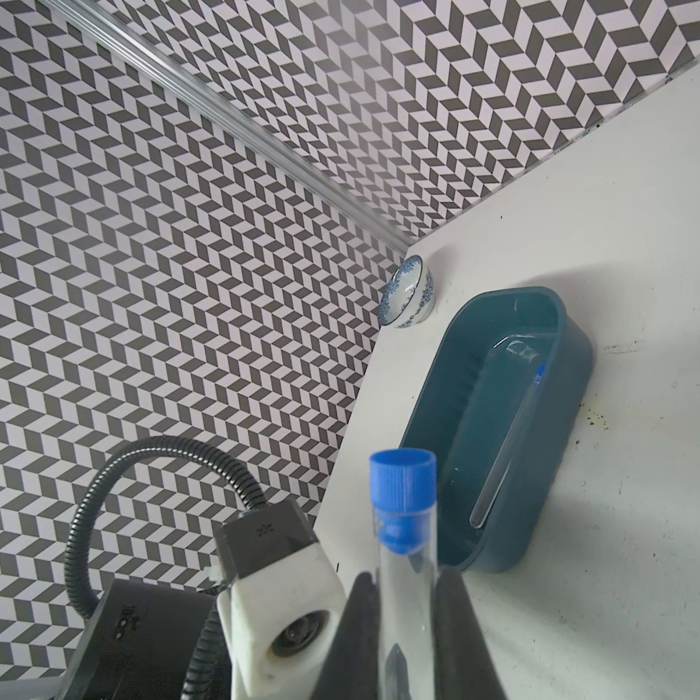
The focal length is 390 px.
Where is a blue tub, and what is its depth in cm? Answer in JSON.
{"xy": [580, 351], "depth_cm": 31.6}
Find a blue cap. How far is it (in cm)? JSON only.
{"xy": [403, 478], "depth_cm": 8.1}
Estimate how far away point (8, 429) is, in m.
0.524
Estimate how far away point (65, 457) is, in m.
0.552
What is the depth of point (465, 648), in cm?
6.7
